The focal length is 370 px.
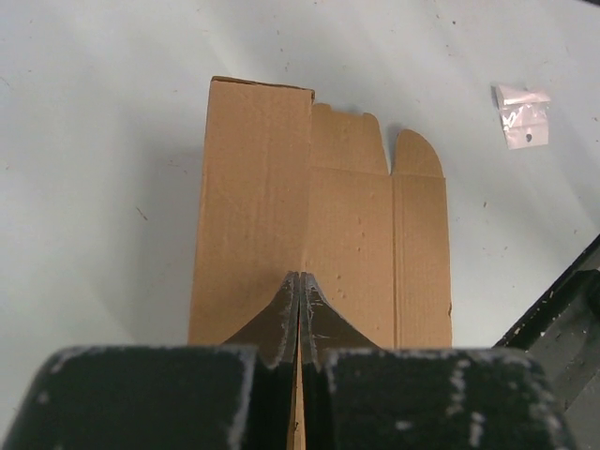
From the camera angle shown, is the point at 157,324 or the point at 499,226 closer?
the point at 157,324

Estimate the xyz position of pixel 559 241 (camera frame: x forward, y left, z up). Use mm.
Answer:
(345, -245, -12)

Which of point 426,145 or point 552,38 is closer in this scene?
point 426,145

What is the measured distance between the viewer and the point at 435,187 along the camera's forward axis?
0.307 metres

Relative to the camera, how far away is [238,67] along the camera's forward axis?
0.894ft

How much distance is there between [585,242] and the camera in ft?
1.169

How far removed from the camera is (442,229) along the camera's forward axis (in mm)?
302

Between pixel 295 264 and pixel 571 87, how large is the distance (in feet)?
1.315

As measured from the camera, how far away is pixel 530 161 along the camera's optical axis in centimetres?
34.9

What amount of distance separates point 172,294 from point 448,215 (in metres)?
0.228

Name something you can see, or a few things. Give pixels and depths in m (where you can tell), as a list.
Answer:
- paper box (376, 244): 0.281 m
- small clear plastic bag (520, 113)
- raised panel (253, 207): 0.164 m

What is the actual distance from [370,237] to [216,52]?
18.1 centimetres

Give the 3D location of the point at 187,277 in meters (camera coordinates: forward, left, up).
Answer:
(0.238, 0.076, -0.032)

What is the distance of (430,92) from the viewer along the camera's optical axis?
0.325 meters

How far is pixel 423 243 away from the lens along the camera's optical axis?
294 millimetres

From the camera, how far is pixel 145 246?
233 millimetres

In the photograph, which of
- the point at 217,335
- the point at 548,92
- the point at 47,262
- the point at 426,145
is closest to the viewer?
the point at 217,335
